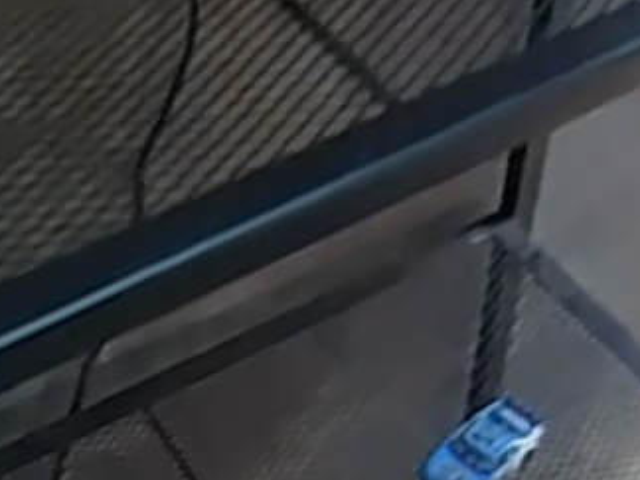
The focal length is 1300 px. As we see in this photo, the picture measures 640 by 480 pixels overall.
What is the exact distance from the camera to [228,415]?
89.4 cm

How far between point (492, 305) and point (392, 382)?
94 millimetres

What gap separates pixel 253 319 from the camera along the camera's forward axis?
810 mm

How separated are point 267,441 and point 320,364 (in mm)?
66

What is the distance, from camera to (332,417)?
3.075 ft

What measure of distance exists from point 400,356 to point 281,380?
3.48 inches

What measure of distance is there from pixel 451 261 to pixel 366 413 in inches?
5.26

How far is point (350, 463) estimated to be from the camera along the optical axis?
0.95 metres

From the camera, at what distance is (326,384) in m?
0.92

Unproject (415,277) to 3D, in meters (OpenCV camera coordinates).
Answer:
(0.065, 0.026, 0.899)

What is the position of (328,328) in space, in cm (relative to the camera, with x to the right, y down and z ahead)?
(0.6, 6.2, 90.7)

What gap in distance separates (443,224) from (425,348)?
4.19 inches

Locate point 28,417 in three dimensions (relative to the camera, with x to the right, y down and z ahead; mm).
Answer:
(-166, 102, 735)

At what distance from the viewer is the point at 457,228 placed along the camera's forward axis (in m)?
0.88

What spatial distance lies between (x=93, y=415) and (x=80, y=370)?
30 mm

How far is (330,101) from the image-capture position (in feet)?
1.98

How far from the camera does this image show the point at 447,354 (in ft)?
3.10

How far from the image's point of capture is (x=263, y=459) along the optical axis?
3.032 ft
